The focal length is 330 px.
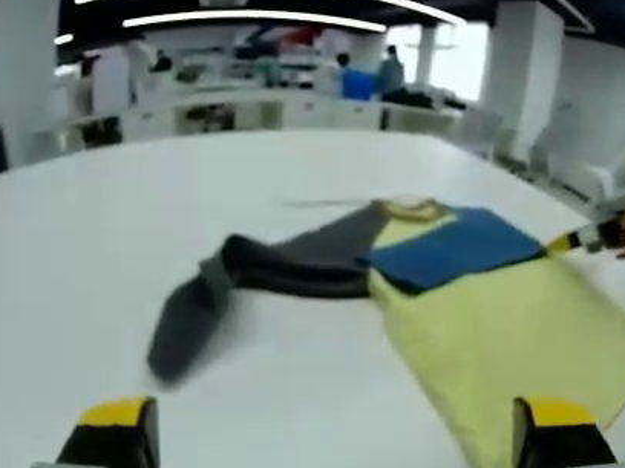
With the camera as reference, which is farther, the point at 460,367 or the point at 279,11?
the point at 279,11

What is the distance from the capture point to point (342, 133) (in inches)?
41.59

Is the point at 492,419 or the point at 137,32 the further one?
the point at 137,32

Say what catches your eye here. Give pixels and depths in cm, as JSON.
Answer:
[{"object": "white desk", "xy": [60, 257], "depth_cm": 34.3}, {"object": "garment", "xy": [504, 326], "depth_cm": 27.6}]

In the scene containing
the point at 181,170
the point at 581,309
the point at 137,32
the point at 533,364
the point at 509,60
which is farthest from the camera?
the point at 137,32

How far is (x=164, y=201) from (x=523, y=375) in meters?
0.542

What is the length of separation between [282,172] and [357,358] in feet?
1.546

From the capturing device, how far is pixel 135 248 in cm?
37.1

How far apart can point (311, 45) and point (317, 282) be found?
6.467 m

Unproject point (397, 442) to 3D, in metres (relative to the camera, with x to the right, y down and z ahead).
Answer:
(0.054, 0.136, 0.176)

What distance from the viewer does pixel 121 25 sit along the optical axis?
14.287 feet

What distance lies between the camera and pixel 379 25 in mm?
5616

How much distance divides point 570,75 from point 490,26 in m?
1.448

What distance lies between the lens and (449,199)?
23.04 inches

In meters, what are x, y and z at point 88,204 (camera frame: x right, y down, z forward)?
(-0.412, -0.065, 0.495)

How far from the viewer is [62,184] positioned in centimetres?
60.2

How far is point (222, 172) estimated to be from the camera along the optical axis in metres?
0.640

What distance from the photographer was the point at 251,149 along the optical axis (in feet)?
2.654
